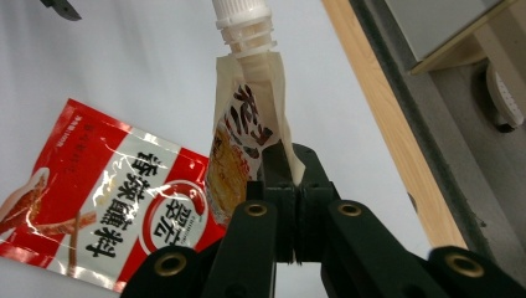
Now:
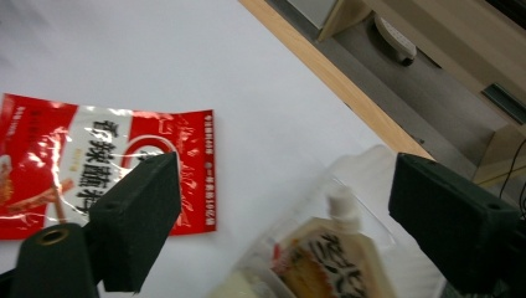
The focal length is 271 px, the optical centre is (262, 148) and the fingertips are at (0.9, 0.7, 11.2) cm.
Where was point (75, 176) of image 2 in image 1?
[100, 211]
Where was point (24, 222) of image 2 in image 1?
[40, 247]
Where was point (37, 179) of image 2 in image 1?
[65, 204]
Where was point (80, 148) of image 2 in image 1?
[115, 179]
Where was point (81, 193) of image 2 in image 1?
[99, 230]
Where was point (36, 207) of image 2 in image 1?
[54, 235]
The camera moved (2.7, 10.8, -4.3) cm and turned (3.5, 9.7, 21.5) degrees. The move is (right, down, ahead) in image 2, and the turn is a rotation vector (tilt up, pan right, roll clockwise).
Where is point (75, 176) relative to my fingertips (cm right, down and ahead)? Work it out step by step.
Match in image 1: (100, 211)
Lens distortion: small
Without the rotation = (100, 211) rotated by (-3.5, -9.7, -21.5) degrees = (71, 310)
Parallax in y = 310 - 176 = 134 px
Pixels from centre = 310 - 148 = 162 px
Depth = (focal length * move down - pixels from centre * move ahead) / parallax = (271 * 10.8 - 162 * (-4.3)) / 134 = (2926.8 - (-696.6)) / 134 = 3623.4 / 134 = 27.0 cm
Right of the camera ~ -18.9 cm
Down from the camera ~ 2.9 cm
From the fingertips = (right, down, depth) - fingertips = (-18.9, 2.9, 27.0) - (0.9, 0.7, 11.2) = (-19.8, 2.2, 15.8) cm
Would closing now pinch that exact spot? no
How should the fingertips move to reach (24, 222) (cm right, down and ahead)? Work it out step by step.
Match in image 1: (40, 247)
Lens distortion: small
Without the rotation = (40, 247) rotated by (-3.5, -9.7, -21.5) degrees = (11, 385)
Parallax in y = 385 - 222 = 163 px
Pixels from centre = 385 - 148 = 237 px
Depth = (focal length * move down - pixels from centre * move ahead) / parallax = (271 * 10.8 - 237 * (-4.3)) / 163 = (2926.8 - (-1019.1)) / 163 = 3945.9 / 163 = 24.2 cm
Right of the camera ~ -21.6 cm
Down from the camera ~ 6.7 cm
From the fingertips = (right, down, depth) - fingertips = (-21.6, 6.7, 24.2) - (0.9, 0.7, 11.2) = (-22.5, 6.0, 13.0) cm
Would closing now pinch that exact spot? no
